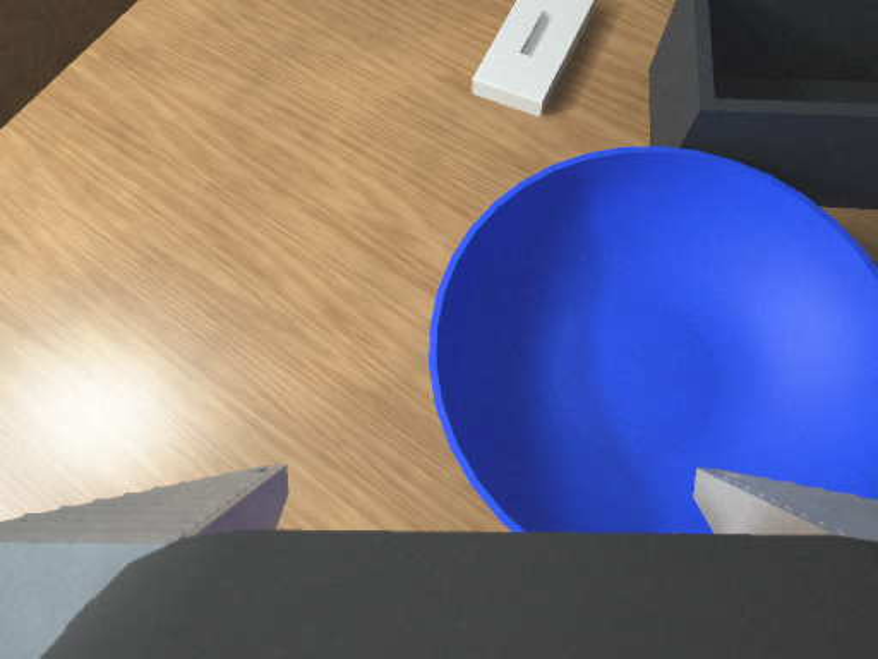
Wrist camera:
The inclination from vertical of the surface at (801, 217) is 21 degrees.
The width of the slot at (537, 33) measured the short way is 0.007 m.
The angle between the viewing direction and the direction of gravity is 19 degrees.
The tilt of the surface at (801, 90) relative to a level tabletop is 0 degrees.
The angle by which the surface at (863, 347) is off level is 58 degrees.
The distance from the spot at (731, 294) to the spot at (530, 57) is 0.164 m.
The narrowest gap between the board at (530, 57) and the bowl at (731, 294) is 0.067 m.
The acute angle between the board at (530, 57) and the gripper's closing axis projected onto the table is 65 degrees.
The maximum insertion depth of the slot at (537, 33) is 0.004 m.
